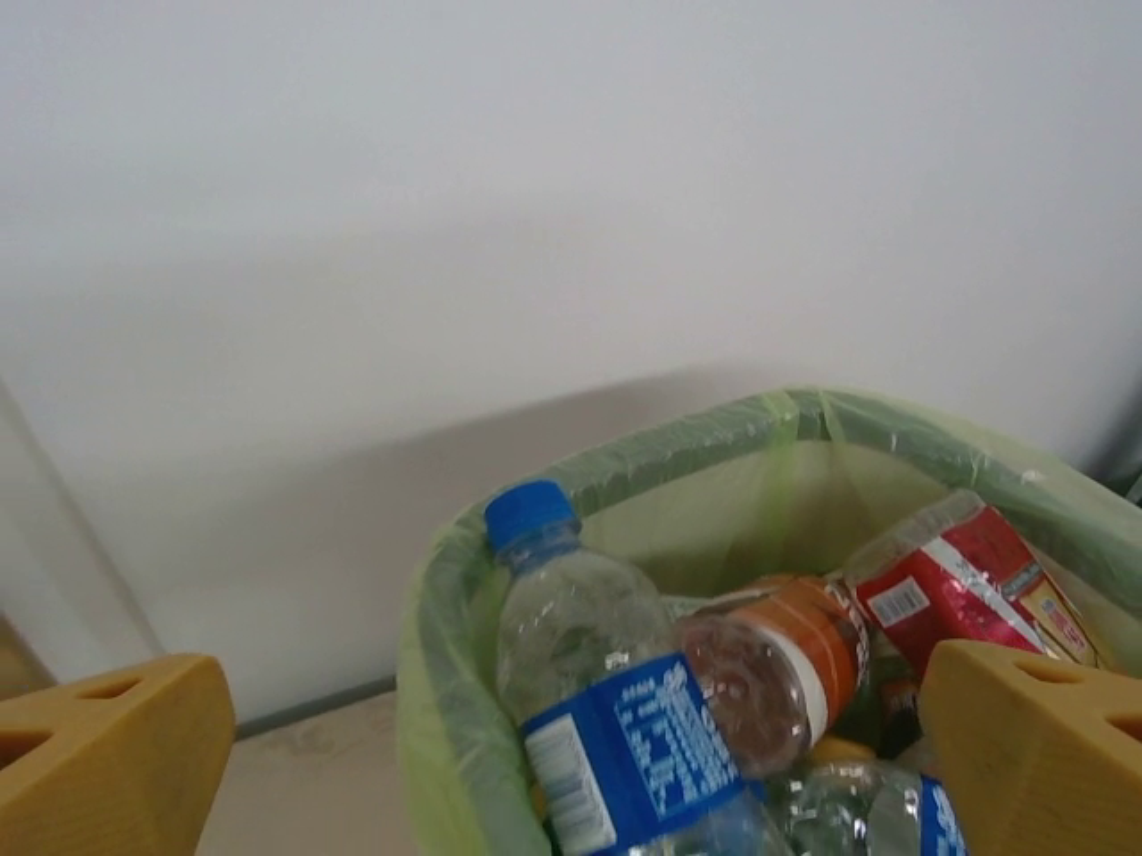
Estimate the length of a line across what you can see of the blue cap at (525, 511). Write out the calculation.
True span ≈ 2.9 cm
Opposite edges: (487, 526), (564, 496)
Span in pixels = √((564 - 487)² + (526 - 496)²) = 83 px
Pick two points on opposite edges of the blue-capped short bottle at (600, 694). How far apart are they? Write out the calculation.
True span ≈ 5.3 cm
Opposite edges: (522, 734), (681, 654)
Span in pixels = √((681 - 522)² + (734 - 654)²) = 178 px
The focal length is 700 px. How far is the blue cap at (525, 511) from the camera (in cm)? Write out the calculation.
Depth = focal length · true span / span in pixels = 700 · 2.9 / 83 = 24.5 cm
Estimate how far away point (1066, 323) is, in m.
0.598
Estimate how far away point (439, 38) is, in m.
0.305
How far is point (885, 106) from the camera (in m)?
0.403
